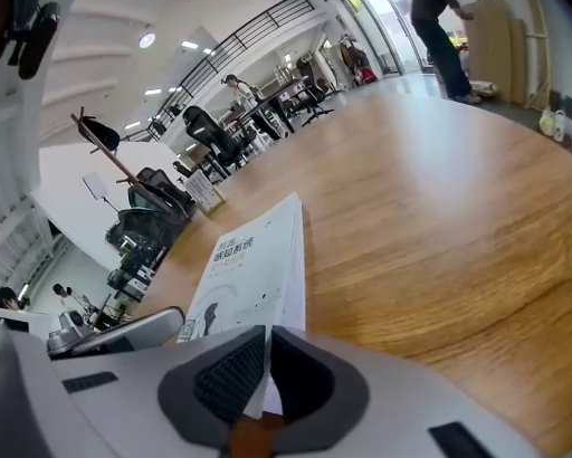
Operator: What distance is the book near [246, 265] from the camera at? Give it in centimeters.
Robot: 22
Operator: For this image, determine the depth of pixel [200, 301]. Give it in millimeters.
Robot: 219
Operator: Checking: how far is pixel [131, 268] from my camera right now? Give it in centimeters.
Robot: 109
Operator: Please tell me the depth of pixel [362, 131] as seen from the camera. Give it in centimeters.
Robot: 35
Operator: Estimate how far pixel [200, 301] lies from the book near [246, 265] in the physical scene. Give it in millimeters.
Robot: 94
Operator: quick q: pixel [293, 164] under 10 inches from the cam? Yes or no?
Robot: No
